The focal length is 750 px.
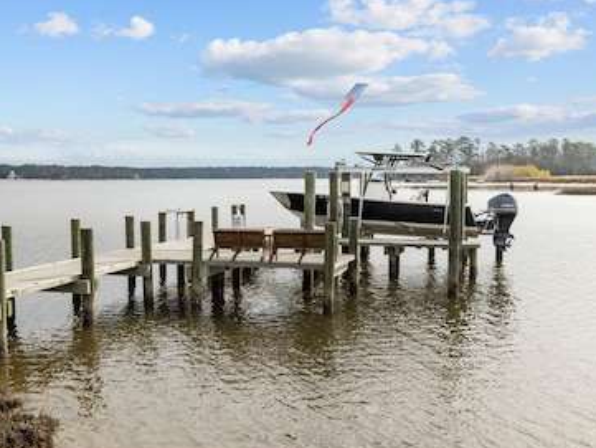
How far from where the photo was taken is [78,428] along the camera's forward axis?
1002cm

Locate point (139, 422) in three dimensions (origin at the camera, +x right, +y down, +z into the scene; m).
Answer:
(-2.27, 2.84, 10.43)

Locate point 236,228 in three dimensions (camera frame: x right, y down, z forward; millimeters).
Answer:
(-1769, 146, 21495)

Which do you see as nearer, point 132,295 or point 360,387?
point 360,387

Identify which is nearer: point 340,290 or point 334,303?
point 334,303

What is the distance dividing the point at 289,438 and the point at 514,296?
14209mm

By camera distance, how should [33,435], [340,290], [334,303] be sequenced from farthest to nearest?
[340,290] → [334,303] → [33,435]

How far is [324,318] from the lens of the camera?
60.8 ft

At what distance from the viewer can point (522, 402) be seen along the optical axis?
1209 centimetres

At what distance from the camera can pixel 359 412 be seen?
11277mm

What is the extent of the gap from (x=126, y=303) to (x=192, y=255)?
2306 mm

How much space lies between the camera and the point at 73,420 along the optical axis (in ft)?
34.0

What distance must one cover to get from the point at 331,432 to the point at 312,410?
3.38 feet

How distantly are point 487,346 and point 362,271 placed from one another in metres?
11.7

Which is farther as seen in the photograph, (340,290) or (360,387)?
(340,290)

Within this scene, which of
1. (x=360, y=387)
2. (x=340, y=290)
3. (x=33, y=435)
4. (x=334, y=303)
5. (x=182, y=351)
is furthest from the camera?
(x=340, y=290)

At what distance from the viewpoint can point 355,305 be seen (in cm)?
2070

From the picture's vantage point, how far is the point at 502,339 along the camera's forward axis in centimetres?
1678

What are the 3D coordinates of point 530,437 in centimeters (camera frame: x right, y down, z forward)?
(317, 292, 1045)

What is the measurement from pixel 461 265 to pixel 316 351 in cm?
977

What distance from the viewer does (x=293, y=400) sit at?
1180 centimetres

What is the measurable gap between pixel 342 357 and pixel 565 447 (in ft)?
17.5

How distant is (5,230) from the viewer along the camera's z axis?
56.7 ft
